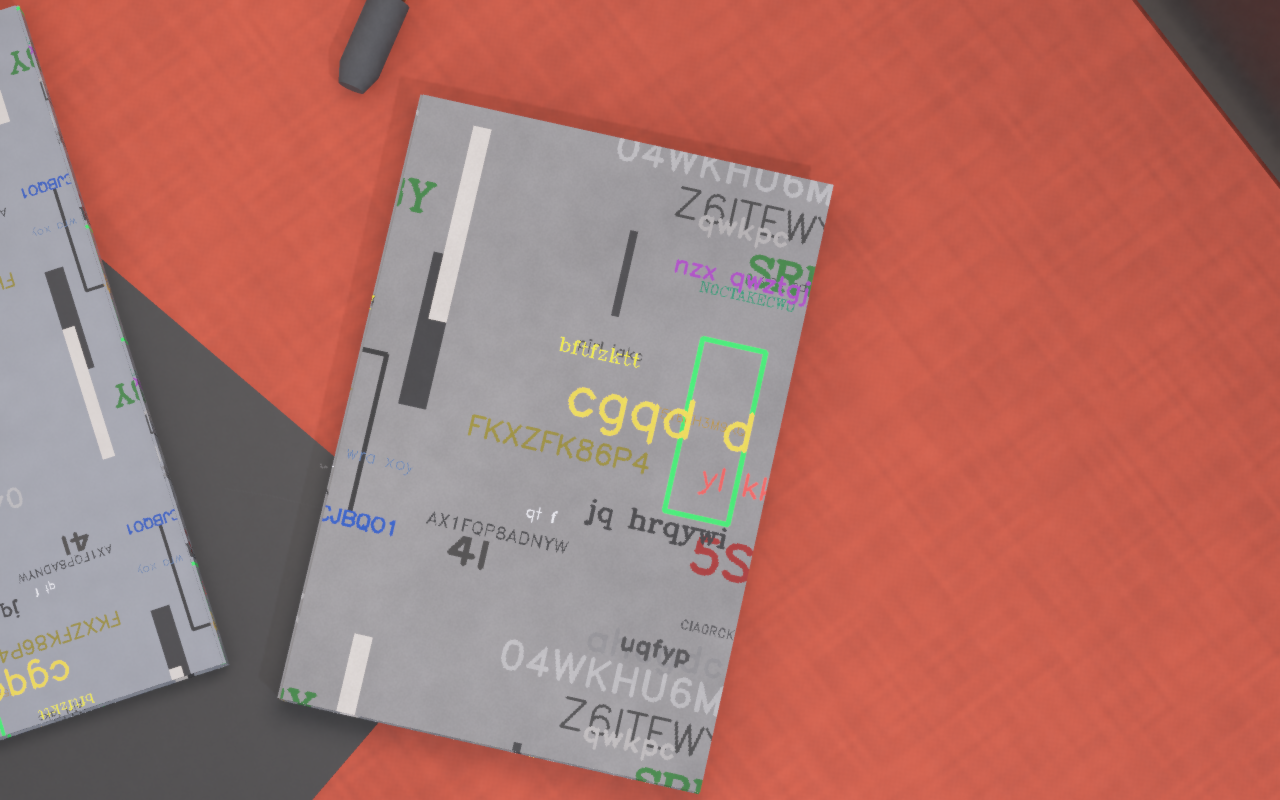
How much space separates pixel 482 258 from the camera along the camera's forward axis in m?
1.233

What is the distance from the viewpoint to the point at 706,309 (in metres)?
1.231

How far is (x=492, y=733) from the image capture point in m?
1.210

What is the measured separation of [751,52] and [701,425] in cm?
13.7

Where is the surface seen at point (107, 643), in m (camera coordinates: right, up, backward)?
(-0.180, -0.082, -1.219)

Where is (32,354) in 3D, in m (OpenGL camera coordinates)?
(-0.208, 0.016, -1.233)

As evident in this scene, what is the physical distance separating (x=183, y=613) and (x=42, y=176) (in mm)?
159

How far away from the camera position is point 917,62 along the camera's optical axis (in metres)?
1.263

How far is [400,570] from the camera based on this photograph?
1.218m

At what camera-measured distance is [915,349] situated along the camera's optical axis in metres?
1.248

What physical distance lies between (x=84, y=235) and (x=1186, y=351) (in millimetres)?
383

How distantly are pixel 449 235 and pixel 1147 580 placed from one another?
26.7 cm

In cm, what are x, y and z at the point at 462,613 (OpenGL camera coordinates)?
(-6.0, -7.2, -121.6)

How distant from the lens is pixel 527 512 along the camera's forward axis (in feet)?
4.005

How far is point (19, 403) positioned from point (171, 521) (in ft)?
0.218

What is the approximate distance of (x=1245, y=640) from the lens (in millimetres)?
1235

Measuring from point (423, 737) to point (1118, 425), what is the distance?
0.262 m

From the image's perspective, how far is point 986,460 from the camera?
1.243 metres
